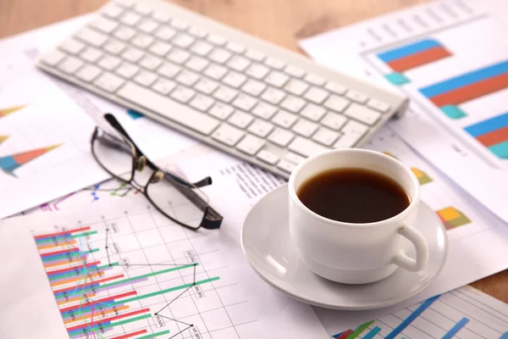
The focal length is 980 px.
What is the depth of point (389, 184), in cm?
69.4
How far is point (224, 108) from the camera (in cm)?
84.5
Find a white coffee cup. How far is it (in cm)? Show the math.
Position in the image: (356, 239)
Edge pixels: (295, 169), (415, 271)
Size in the image = √((415 - 295)² + (271 - 169)²) = 157 px
Real size ≈ 10.7 cm
Depth = focal length · real size / size in the image = 980 · 10.7 / 157 = 66.8 cm
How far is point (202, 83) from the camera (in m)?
0.872
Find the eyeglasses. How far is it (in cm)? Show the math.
Position in the image: (158, 181)
Edge pixels: (92, 134), (218, 227)
Size in the image = √((218 - 92)² + (227 - 134)²) = 157 px
Real size ≈ 12.6 cm
Depth = focal length · real size / size in the image = 980 · 12.6 / 157 = 78.6 cm
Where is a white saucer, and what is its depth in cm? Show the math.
Position in the image: (321, 290)
Edge pixels: (241, 244), (434, 278)
Size in the image = √((434 - 241)² + (278 - 244)²) = 196 px
Real size ≈ 14.0 cm
Depth = focal length · real size / size in the image = 980 · 14.0 / 196 = 70.0 cm
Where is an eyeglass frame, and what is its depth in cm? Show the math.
Position in the image: (156, 177)
Edge pixels: (95, 128), (220, 225)
Size in the image = √((220 - 95)² + (225 - 128)²) = 158 px
Real size ≈ 12.8 cm
Depth = focal length · real size / size in the image = 980 · 12.8 / 158 = 79.4 cm
